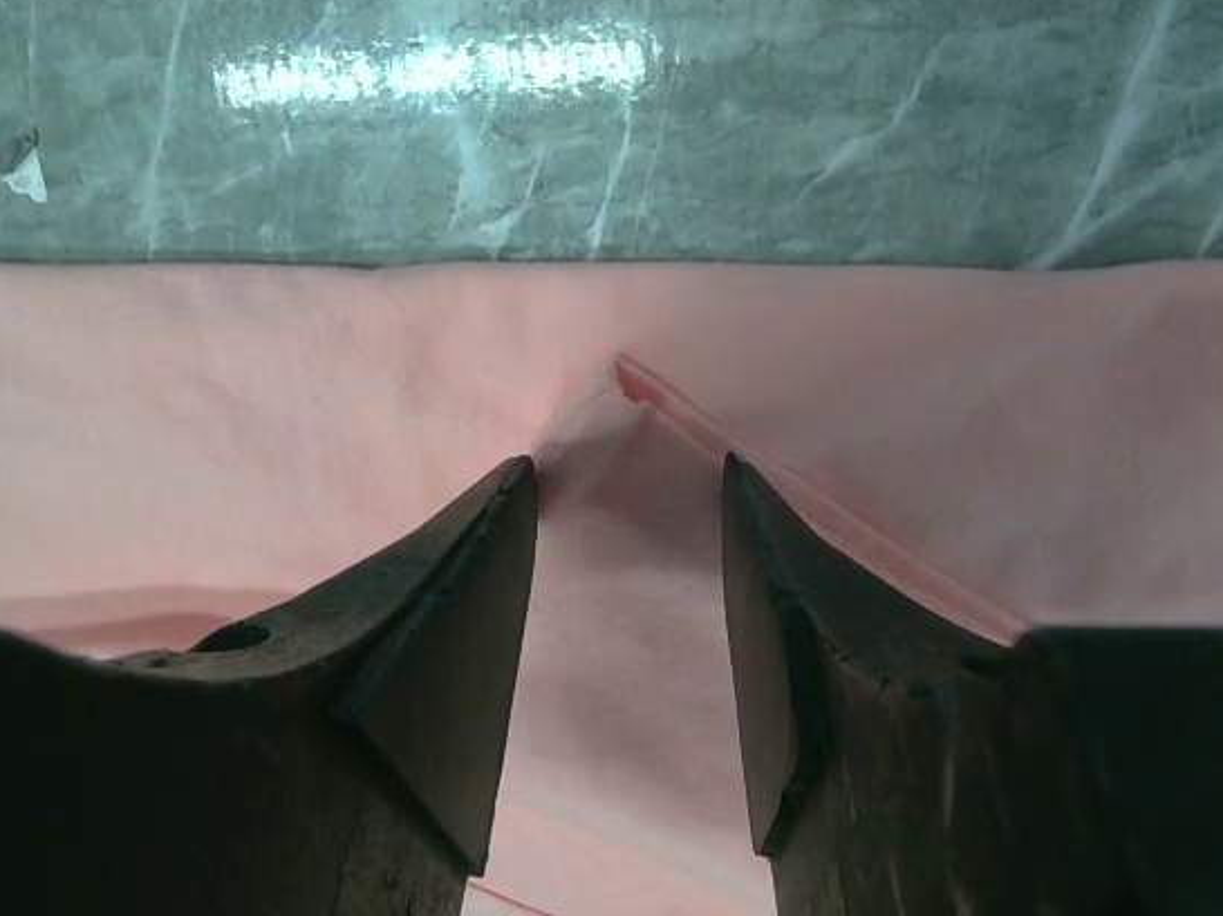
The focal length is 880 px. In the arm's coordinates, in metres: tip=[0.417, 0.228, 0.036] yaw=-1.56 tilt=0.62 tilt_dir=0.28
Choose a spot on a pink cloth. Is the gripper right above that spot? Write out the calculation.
Pink cloth: pixel (169, 446)
Where the gripper would land: (637, 461)
Offset right in the picture ≈ -0.099 m
Offset up in the picture ≈ -0.005 m
Picture right, in the arm's axes = (cos(yaw), sin(yaw)) = (cos(-1.56), sin(-1.56)) = (0.011, -1.000)
Picture up, in the arm's axes = (-sin(yaw), cos(yaw)) = (1.000, 0.011)
Move = offset right · picture right + offset up · picture up = -0.099 · (0.011, -1.000) + (-0.005) · (1.000, 0.011) = (-0.006, 0.099) m
Goal = tip + move = (0.417, 0.228) + (-0.006, 0.099) = (0.411, 0.327) m
Length of the move = √((-0.006)² + 0.099²) = 0.099 m
Lined up (within 0.02 m)? 0.099 ≥ 0.02, so no
